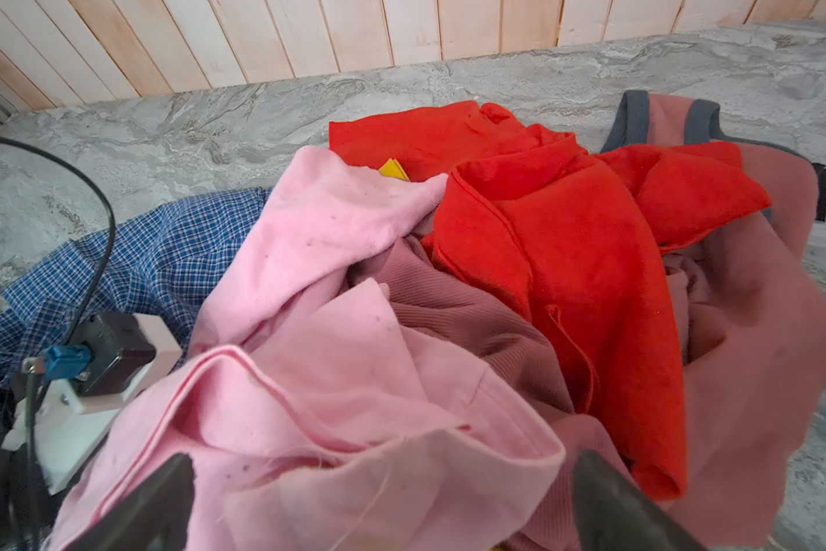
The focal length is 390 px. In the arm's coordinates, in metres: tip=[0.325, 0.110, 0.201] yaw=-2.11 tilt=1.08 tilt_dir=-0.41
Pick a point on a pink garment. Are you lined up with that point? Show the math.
Pink garment: at (336, 211)
Going straight down, the gripper lands at: (447, 510)
Error right in the image ≈ -0.044 m
Error up in the image ≈ 0.145 m
Image right, in the arm's axes = (cos(yaw), sin(yaw)) = (cos(-2.11), sin(-2.11)) = (-0.513, -0.858)
Image up, in the arm's axes = (-sin(yaw), cos(yaw)) = (0.858, -0.513)
Move = error right · image right + error up · image up = -0.044 · (-0.513, -0.858) + 0.145 · (0.858, -0.513) = (0.147, -0.037) m
Target = tip + move = (0.325, 0.110) + (0.147, -0.037) = (0.472, 0.073) m
Length of the move = √(0.147² + (-0.037)²) = 0.152 m
Lined up (within 0.02 m)? 0.152 ≥ 0.02, so no
